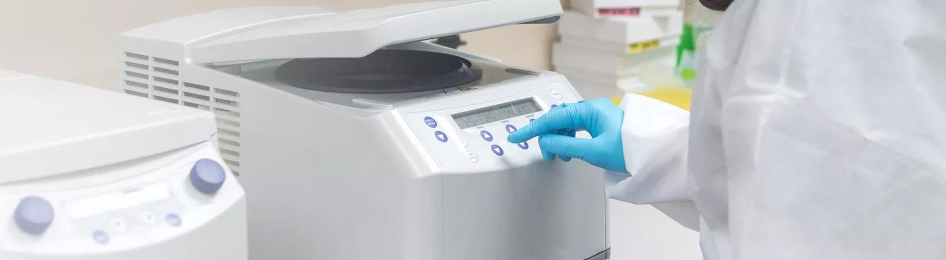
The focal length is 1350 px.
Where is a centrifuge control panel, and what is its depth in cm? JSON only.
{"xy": [486, 129], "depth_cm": 183.7}
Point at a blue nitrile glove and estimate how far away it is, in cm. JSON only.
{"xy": [579, 120], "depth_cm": 192.4}
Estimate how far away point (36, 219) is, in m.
1.447
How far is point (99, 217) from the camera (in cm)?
150.2
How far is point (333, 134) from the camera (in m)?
1.783
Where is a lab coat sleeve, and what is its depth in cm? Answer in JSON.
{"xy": [655, 159], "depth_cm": 187.3}
